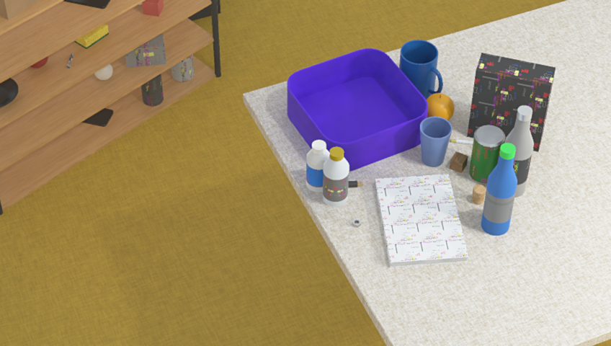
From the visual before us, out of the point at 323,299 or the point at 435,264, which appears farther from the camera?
the point at 323,299

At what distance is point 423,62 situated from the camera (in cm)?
304.1

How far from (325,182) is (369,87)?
38.4cm

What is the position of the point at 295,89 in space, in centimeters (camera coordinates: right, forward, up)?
(-2.2, 299.1, 19.1)

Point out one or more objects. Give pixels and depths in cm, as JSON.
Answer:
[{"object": "bottle", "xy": [336, 178], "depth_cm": 272.8}, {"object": "book", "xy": [420, 220], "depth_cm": 274.2}]

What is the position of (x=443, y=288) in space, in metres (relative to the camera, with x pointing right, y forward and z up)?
(0.280, 2.638, -0.234)

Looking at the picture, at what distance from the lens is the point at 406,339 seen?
254.9cm

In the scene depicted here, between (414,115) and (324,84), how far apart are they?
0.740 ft

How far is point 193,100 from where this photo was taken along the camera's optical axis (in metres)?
4.133

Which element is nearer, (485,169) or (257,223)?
(485,169)

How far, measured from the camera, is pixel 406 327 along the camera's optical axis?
2569 millimetres

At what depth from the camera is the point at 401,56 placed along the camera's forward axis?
2961 mm

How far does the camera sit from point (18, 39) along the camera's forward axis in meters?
3.627

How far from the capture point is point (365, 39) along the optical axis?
4.345 m

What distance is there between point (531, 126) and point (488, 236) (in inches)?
11.35

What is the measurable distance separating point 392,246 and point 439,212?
0.141 m

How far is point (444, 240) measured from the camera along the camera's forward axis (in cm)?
270.5

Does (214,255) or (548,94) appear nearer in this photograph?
(548,94)
